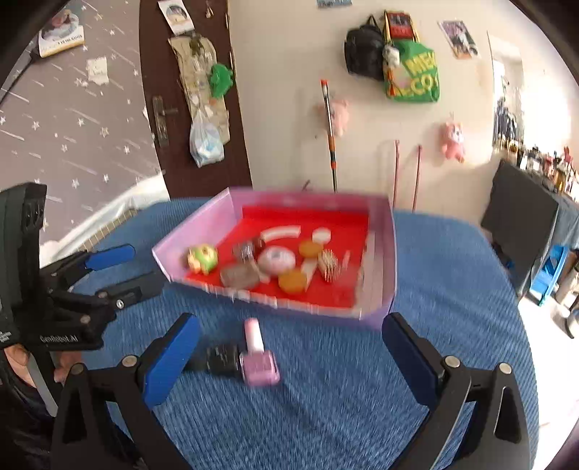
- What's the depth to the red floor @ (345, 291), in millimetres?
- roughly 277 mm
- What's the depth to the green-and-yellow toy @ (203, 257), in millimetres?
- roughly 320 mm
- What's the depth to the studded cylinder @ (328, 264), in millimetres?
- roughly 289 mm
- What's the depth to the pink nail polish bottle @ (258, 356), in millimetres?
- roughly 201 mm
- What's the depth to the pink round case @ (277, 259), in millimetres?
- roughly 311 mm
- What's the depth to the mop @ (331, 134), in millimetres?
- roughly 1152 mm
